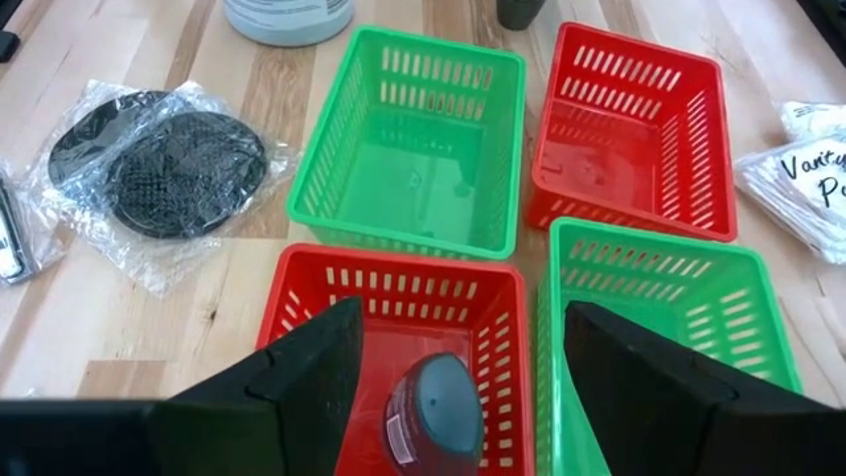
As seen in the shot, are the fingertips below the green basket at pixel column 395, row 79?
yes
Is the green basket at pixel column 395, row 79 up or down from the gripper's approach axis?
up
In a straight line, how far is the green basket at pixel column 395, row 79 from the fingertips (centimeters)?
23.5cm
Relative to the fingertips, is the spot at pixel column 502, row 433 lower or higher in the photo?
lower
